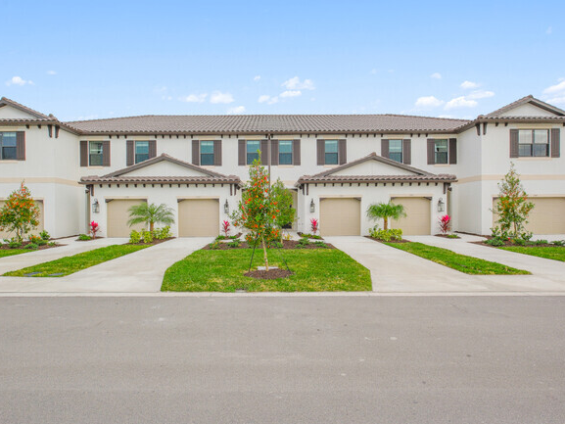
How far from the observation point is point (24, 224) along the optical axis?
15142 mm

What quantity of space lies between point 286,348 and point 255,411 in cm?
142

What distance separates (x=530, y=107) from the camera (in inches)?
765

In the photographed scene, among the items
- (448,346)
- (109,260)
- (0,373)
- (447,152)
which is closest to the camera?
(0,373)

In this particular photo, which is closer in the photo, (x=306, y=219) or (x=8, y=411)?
(x=8, y=411)

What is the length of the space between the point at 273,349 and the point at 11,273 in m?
8.07

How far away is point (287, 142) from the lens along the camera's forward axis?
2156 centimetres

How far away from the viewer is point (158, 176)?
18967mm

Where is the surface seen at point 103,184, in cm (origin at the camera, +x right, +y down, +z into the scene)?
(-954, -146, 1849)

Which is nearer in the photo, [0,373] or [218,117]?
[0,373]

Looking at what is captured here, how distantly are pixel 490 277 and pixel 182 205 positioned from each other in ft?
48.4

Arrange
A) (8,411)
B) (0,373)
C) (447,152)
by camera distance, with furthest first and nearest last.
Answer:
1. (447,152)
2. (0,373)
3. (8,411)

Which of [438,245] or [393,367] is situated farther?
[438,245]

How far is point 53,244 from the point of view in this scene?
15208 millimetres

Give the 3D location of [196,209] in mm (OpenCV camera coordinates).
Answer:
(-4669, -162, 18888)

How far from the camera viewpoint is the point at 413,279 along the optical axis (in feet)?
27.7

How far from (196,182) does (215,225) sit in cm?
252

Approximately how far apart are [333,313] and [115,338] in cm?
334

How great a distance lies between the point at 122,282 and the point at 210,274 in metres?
1.99

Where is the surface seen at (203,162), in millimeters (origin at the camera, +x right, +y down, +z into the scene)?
(-4865, -3058, 21384)

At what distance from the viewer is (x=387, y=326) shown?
5.28 m

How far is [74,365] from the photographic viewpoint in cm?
394

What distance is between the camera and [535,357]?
4.21 m
